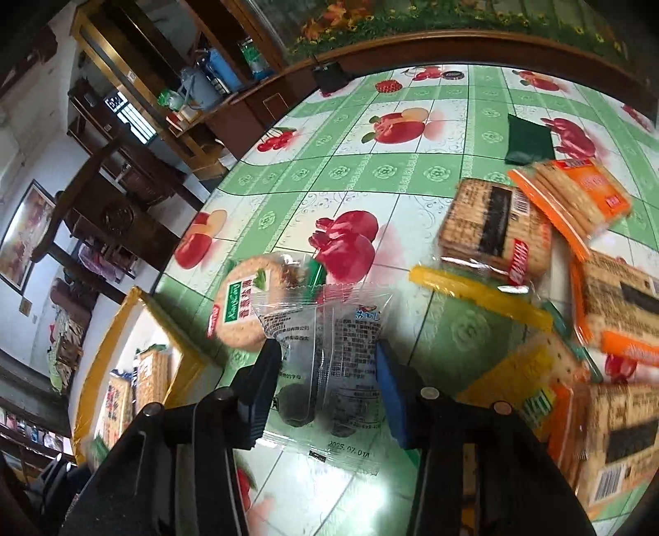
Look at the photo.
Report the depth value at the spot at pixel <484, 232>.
0.114 meters.
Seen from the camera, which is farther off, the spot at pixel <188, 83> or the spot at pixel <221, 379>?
The spot at pixel <188, 83>.
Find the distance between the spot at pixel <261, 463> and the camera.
0.127 meters.
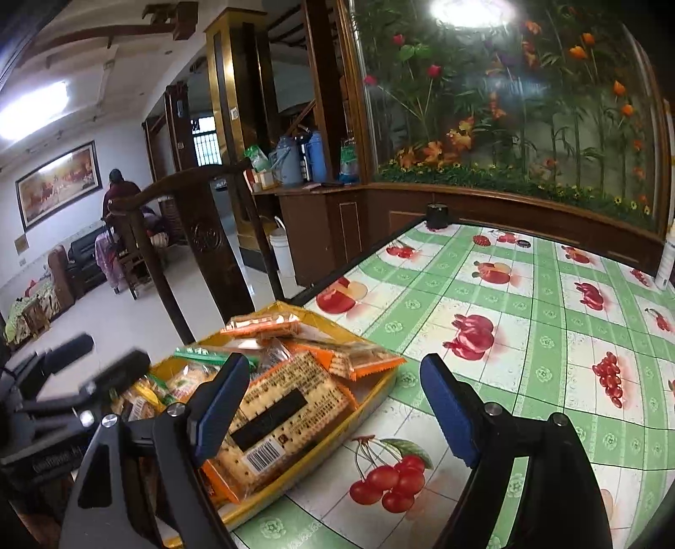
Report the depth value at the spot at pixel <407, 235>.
0.571 meters.
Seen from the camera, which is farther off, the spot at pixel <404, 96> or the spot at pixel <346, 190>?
The spot at pixel <346, 190>.
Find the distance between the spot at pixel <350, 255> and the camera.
1.621 meters.
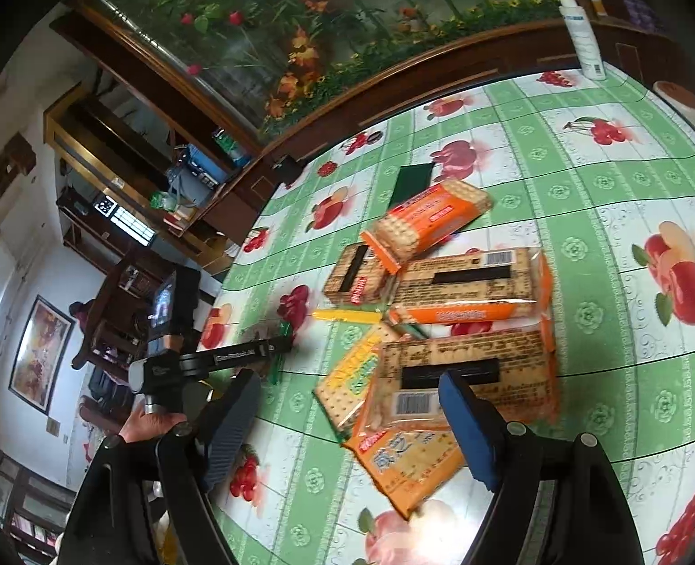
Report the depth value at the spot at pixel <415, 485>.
0.129 meters.
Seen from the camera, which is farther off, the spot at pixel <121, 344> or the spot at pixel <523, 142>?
The spot at pixel <121, 344>.
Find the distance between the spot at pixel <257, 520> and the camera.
0.186 meters.
